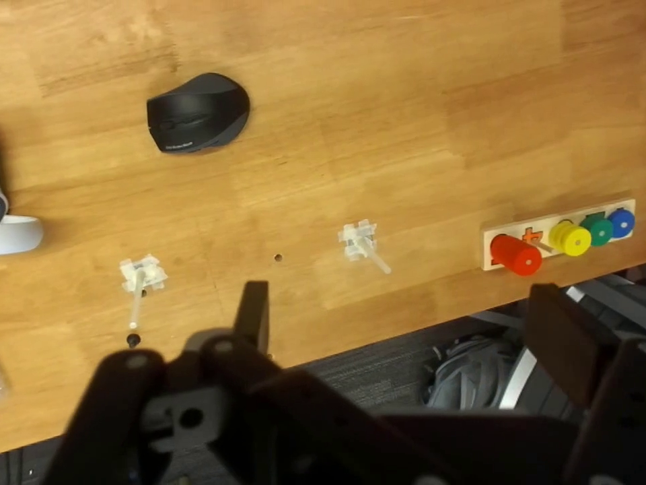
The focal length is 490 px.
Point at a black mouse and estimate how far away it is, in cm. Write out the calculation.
Position in the image: (196, 113)
Endpoints: (152, 138), (246, 93)
Apparent span = sqrt((246 - 152)**2 + (138 - 93)**2) = 104 px
True span ~ 10.3 cm
Depth = focal length * true span / apparent span = 490 * 10.3 / 104 = 48.5 cm
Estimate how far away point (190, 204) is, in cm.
53.8
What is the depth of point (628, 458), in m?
0.074
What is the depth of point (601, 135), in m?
0.612
